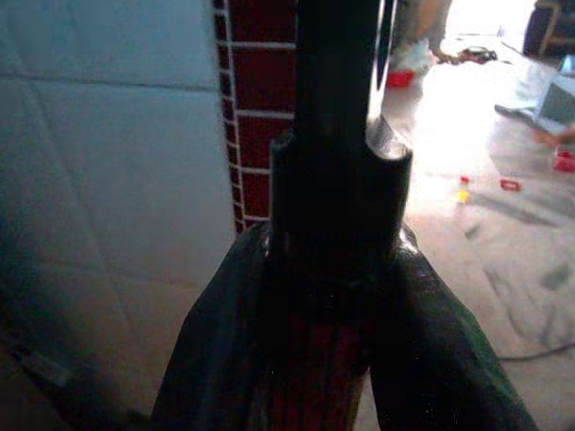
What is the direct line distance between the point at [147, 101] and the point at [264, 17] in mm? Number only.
122
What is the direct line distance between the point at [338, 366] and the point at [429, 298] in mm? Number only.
24
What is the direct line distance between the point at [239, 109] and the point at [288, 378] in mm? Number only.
241
